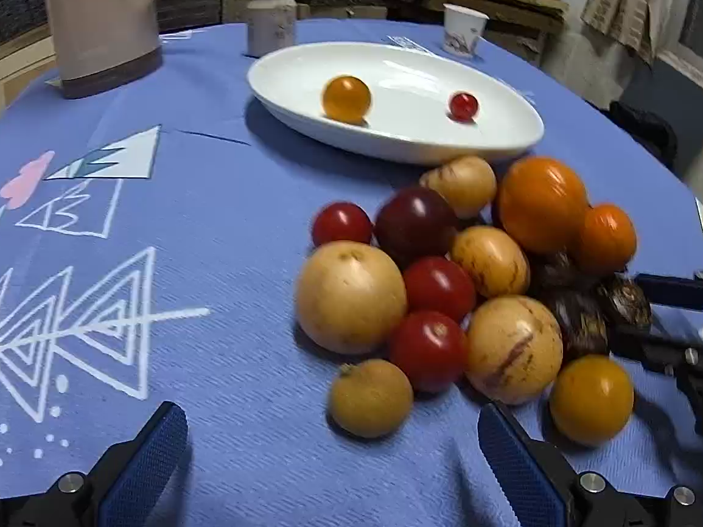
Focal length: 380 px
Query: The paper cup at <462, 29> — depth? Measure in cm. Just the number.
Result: 45.3
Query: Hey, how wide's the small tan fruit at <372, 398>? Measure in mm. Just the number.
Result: 28
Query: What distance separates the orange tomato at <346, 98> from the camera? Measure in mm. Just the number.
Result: 242
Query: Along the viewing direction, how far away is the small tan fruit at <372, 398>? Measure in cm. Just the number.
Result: 12.0
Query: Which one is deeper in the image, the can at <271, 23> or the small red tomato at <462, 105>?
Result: can
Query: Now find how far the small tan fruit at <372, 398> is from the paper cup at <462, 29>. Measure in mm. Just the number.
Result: 599
